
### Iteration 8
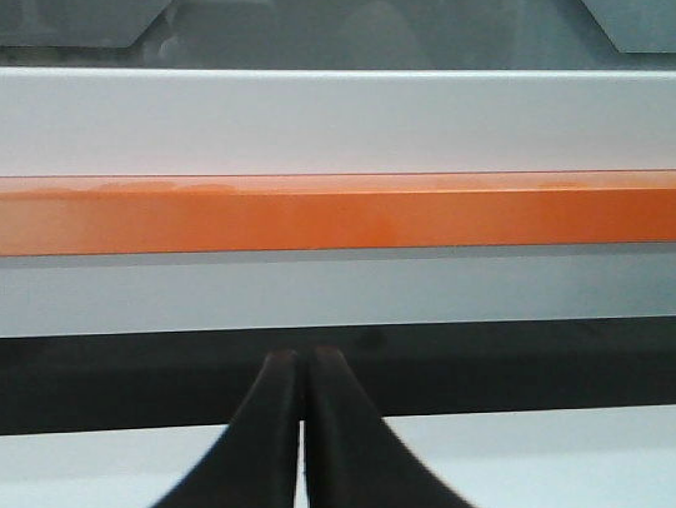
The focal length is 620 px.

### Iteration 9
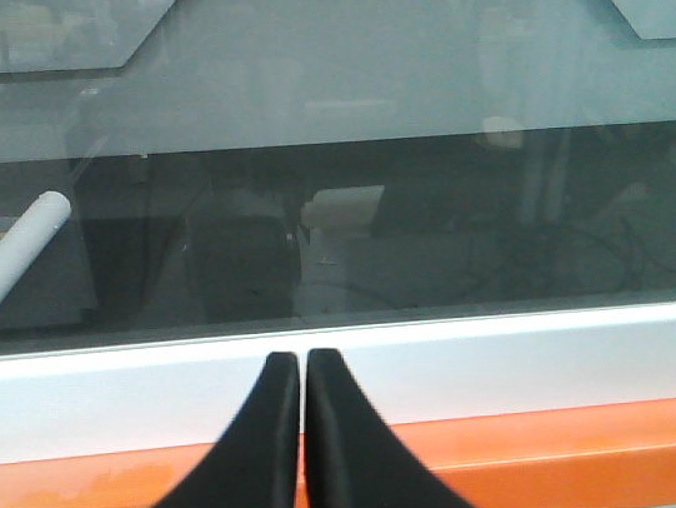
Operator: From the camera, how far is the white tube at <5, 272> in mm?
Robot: 520 mm.
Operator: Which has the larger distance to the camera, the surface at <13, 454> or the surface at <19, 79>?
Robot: The surface at <19, 79>.
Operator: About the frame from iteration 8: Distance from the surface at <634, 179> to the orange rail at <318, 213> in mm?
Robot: 120 mm.

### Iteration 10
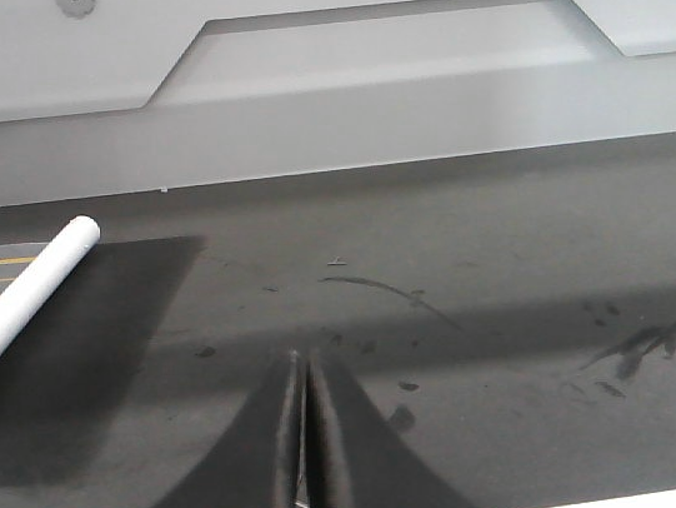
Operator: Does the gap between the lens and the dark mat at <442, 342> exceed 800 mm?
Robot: No.
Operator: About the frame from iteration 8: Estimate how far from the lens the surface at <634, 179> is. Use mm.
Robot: 236 mm.
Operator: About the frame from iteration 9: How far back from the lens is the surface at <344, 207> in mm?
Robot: 710 mm.
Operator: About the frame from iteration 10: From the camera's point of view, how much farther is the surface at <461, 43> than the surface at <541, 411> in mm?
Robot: 539 mm.
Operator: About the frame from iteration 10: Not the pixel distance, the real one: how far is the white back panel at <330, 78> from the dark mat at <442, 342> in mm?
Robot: 569 mm.
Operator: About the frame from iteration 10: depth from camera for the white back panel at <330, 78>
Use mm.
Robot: 929 mm.
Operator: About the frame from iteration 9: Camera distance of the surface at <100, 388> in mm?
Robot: 194 mm.
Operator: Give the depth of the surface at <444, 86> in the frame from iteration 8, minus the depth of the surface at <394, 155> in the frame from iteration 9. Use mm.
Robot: -646 mm.
